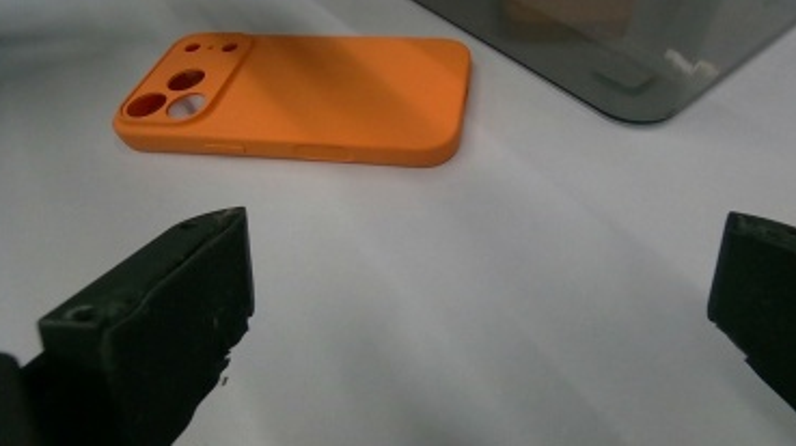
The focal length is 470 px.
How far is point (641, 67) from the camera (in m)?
0.18
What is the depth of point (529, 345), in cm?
13.7
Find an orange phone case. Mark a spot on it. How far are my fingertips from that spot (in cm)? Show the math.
Where the fingertips would meet: at (470, 214), depth ~ 11.2 cm
Orange phone case: at (318, 98), depth ~ 20.1 cm
Ahead = object depth - fingertip depth = 20.1 - 11.2 = 8.9 cm
Right of the fingertips ~ -5.8 cm
Down from the fingertips ~ -4.5 cm
Distance = sqrt(ahead**2 + right**2 + down**2) = sqrt(8.9**2 + (-5.8)**2 + (-4.5)**2) = 11.5 cm
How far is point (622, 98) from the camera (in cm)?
19.9
